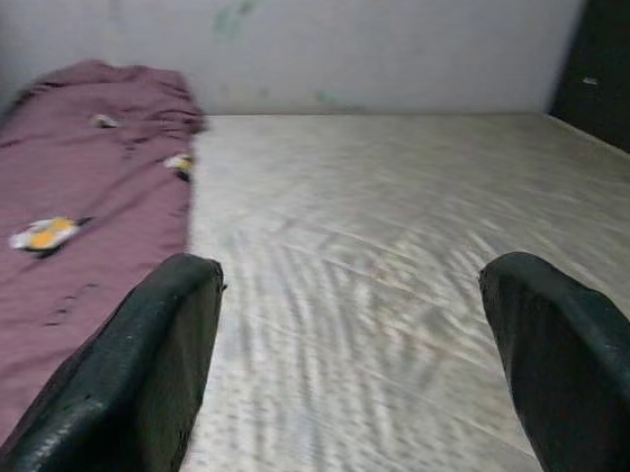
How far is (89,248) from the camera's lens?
2.397 feet

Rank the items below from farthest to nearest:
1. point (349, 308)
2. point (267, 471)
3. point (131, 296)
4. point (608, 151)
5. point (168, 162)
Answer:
point (608, 151) > point (168, 162) > point (349, 308) > point (267, 471) > point (131, 296)

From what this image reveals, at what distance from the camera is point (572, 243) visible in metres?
0.874

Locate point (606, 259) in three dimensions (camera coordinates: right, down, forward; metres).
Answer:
(0.538, 0.043, 0.835)

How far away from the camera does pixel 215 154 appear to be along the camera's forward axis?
1.126m

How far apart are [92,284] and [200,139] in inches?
24.77

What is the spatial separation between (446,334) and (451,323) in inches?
1.02

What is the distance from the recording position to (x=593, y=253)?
84.7 cm

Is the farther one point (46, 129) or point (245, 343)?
point (46, 129)

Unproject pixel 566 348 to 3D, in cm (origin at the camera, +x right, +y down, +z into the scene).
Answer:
(4.0, 1.8, 7.3)

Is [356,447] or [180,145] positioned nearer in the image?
[356,447]

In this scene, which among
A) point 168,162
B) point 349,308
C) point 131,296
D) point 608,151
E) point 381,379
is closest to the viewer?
point 131,296

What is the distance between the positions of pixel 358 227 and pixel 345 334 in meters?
0.286

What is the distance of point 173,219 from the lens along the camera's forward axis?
82.7cm

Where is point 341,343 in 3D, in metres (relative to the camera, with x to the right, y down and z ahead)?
(0.036, 0.147, 0.619)

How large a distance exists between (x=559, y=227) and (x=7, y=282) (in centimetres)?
98.2

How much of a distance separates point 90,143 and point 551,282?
1.102 meters

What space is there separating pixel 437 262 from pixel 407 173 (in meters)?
0.367

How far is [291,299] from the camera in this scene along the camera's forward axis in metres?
0.690

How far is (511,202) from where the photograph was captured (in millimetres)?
1006

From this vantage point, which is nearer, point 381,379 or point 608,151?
point 381,379

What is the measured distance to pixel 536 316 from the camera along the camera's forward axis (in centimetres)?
8.2

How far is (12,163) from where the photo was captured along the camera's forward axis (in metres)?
0.936
